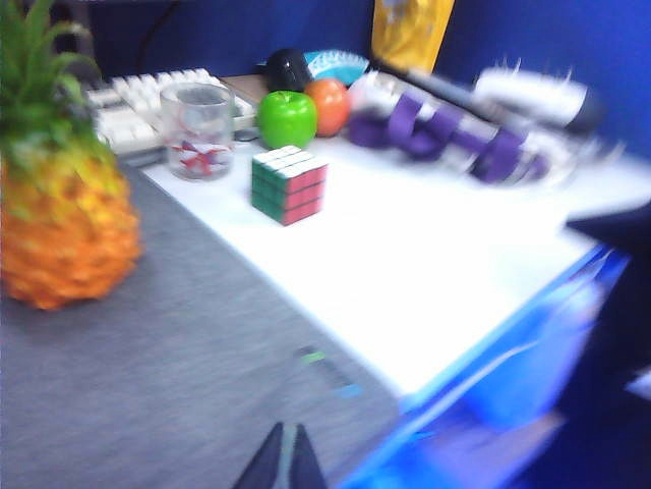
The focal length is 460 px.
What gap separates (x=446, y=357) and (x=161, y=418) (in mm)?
204

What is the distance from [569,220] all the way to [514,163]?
254mm

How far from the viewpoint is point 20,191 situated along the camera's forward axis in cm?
26.0

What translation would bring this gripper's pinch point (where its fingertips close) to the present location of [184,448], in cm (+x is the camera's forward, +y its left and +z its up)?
(14.5, 6.8, -6.7)

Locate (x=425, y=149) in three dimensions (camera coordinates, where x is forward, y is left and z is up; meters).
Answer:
(0.607, -0.120, 0.127)

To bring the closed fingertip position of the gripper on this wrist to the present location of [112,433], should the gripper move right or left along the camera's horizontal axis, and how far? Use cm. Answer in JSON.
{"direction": "left", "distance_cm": 10.6}

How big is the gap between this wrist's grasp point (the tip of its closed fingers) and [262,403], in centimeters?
18.3

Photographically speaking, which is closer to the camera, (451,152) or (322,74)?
(451,152)

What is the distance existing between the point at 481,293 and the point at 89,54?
533mm

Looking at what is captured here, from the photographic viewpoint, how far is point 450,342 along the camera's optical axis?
363 millimetres

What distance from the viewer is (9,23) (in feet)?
0.780

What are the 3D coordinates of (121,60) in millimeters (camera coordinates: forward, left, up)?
(623, 285, 248)

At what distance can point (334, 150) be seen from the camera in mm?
641

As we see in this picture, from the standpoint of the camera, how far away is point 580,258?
49.1 centimetres

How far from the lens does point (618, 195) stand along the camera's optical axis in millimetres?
628

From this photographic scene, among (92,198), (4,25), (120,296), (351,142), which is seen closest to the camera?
(4,25)

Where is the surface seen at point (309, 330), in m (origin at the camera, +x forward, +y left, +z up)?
(0.323, 0.017, -0.059)

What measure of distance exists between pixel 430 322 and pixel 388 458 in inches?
5.20

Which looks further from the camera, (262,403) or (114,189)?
(114,189)

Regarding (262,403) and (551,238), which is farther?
(551,238)

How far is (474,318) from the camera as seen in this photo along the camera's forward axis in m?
0.390

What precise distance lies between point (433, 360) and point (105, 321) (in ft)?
0.763

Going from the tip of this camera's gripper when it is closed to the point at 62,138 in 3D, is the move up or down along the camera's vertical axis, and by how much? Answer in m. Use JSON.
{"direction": "up", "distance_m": 0.100}

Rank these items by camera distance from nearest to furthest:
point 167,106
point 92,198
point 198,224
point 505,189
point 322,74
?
point 92,198 < point 198,224 < point 167,106 < point 505,189 < point 322,74

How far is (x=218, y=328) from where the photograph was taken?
1.035 feet

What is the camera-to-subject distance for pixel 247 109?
0.616 metres

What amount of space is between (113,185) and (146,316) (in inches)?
3.53
